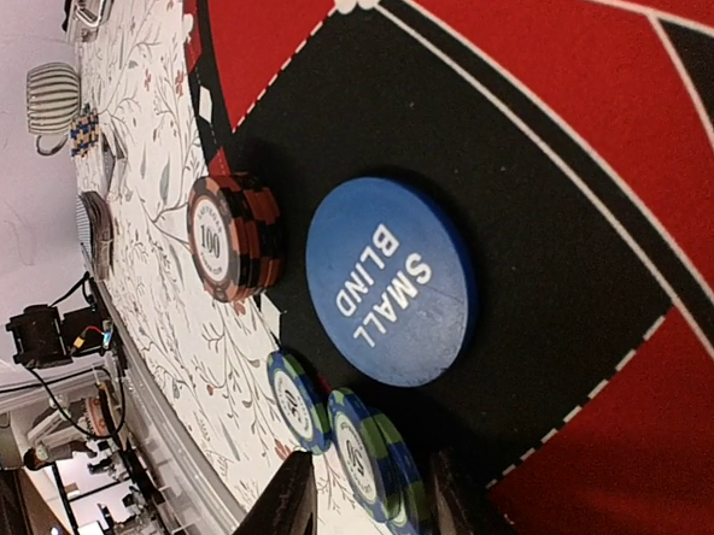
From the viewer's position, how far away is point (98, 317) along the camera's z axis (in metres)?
0.52

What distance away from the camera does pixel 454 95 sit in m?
0.07

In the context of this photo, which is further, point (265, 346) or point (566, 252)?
point (265, 346)

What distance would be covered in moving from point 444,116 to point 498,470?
7.6 centimetres

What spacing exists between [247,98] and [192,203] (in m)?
0.04

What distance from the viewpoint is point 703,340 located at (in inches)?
1.82

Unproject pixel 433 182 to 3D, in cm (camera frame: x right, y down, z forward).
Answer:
(1.5, -1.7, 7.8)

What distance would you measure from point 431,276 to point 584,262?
3.0 centimetres

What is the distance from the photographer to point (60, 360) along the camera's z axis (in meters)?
0.47

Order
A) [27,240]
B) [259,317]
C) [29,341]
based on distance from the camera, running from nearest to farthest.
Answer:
1. [259,317]
2. [29,341]
3. [27,240]

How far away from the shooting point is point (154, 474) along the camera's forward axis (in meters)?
0.68

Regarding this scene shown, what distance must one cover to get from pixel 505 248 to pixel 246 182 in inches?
3.15

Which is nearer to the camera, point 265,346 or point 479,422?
point 479,422

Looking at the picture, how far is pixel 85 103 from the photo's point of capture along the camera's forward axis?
40.9cm

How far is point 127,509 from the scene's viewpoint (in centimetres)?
298.9

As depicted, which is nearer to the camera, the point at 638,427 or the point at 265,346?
the point at 638,427

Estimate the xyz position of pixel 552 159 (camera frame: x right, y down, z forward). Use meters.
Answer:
(0.032, -0.017, 0.060)

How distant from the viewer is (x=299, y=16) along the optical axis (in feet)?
0.31

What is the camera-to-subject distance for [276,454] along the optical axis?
6.87 inches

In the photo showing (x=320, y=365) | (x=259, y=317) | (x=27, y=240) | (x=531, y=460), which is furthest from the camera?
(x=27, y=240)

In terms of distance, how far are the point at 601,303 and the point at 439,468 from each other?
5.0 centimetres

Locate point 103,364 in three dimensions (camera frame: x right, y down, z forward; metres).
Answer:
(-0.566, 0.219, 0.782)

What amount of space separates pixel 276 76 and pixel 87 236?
0.35 metres
